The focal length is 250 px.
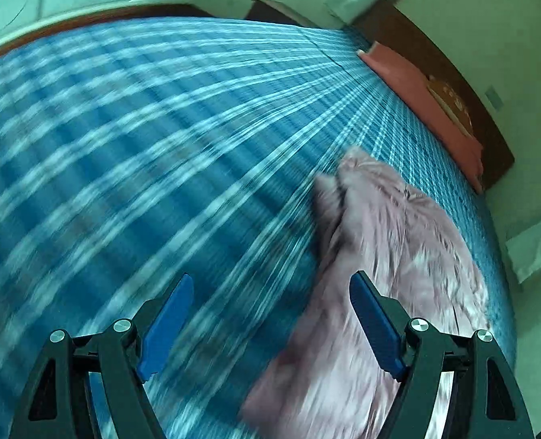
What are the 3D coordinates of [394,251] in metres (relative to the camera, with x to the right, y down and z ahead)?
(0.110, 0.029, 0.201)

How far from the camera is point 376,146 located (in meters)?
0.41

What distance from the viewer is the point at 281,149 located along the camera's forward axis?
25.0 cm

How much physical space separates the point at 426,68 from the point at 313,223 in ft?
5.23

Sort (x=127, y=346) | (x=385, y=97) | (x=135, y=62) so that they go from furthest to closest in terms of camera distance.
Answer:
(x=385, y=97) → (x=135, y=62) → (x=127, y=346)

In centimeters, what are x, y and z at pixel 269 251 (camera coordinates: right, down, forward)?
(-0.1, 2.4, 18.4)

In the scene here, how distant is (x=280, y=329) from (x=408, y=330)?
0.11m

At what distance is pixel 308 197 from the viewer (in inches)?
9.27

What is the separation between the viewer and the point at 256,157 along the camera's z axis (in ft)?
0.74

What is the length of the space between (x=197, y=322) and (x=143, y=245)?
0.184 ft

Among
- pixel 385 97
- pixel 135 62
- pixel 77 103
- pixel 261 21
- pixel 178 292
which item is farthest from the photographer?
pixel 261 21

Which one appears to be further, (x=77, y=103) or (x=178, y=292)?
(x=77, y=103)

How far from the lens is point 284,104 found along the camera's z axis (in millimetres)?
302

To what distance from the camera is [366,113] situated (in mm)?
473

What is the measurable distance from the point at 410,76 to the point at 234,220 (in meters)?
1.32

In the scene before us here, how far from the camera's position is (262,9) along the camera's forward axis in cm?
107.8

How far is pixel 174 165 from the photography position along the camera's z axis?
6.91 inches

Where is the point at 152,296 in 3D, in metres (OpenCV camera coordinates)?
(-0.067, 0.044, 0.126)

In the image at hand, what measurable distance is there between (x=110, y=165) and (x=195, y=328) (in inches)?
4.87

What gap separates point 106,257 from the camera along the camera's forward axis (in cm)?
12.1

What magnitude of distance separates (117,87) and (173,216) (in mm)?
142

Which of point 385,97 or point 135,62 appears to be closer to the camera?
point 135,62

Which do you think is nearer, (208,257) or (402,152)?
(208,257)
